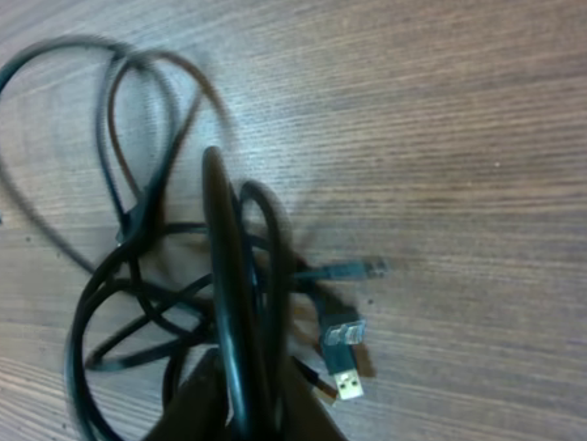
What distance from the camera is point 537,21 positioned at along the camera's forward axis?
17.4 cm

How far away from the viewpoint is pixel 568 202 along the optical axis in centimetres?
17.8

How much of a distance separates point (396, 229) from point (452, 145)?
44 mm

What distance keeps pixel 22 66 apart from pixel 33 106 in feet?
0.108

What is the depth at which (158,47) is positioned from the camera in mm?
248

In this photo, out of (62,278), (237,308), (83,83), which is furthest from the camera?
(62,278)

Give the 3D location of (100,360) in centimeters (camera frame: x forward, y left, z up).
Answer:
(30.1, 14.3, -10.4)

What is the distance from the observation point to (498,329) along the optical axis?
0.193 m

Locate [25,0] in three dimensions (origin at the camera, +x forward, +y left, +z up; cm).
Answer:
(29.2, 20.0, 16.4)

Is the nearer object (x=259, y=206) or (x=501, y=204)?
(x=501, y=204)

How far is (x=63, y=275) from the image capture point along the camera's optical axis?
308 millimetres

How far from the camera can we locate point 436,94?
0.192 m

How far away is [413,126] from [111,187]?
19.5cm

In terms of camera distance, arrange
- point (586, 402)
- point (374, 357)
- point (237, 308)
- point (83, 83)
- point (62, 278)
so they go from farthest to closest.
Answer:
point (62, 278)
point (83, 83)
point (374, 357)
point (586, 402)
point (237, 308)

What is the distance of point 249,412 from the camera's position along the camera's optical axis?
0.215 feet

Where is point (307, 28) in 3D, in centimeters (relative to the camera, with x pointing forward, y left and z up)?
(21.0, -0.7, 9.5)

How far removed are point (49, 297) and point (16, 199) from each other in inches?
3.34

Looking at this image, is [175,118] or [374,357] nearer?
[374,357]

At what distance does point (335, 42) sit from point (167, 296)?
0.575 ft

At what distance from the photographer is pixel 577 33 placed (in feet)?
0.557

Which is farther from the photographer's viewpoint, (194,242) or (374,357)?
(194,242)

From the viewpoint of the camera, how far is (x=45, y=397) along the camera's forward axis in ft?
1.103

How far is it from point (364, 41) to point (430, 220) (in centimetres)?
8.8
